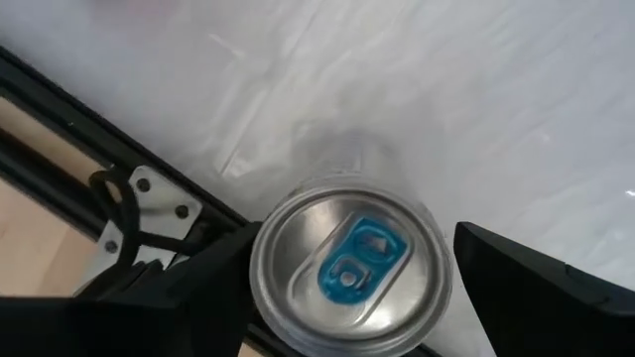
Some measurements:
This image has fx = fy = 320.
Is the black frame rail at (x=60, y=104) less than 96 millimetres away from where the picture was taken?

No.

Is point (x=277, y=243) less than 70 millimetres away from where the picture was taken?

No.

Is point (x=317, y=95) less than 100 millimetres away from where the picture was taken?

No.

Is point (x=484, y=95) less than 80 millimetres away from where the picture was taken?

No.

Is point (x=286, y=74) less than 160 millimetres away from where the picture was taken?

No.

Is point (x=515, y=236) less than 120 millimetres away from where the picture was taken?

No.

